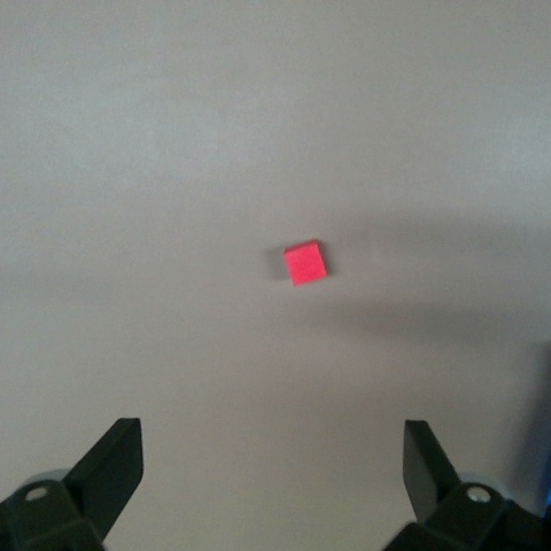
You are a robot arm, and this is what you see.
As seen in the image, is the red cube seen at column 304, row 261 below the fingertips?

no

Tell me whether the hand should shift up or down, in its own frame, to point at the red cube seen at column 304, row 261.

up

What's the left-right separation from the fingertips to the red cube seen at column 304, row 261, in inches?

right by 0.5 in

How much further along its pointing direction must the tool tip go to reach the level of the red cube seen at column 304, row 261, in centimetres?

27.7 cm

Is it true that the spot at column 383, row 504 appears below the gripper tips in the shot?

yes

